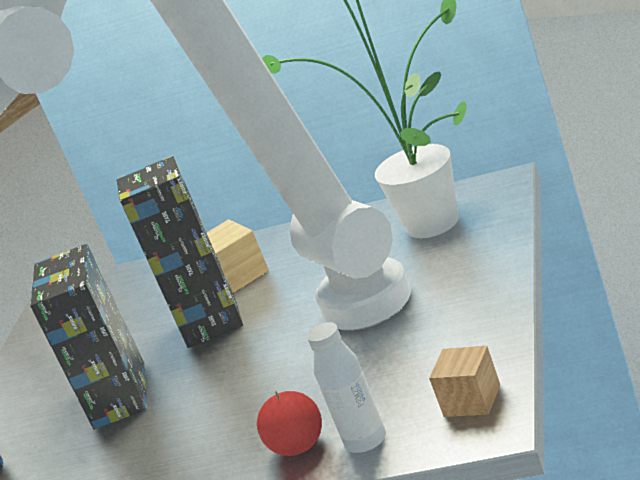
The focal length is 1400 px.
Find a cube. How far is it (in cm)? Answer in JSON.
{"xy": [237, 254], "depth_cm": 171.9}
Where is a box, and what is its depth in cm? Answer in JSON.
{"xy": [179, 251], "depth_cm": 159.7}
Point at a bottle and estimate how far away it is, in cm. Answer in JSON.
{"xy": [345, 390], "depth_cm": 132.0}
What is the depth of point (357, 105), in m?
2.05
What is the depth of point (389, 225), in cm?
153.1
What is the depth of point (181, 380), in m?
1.59
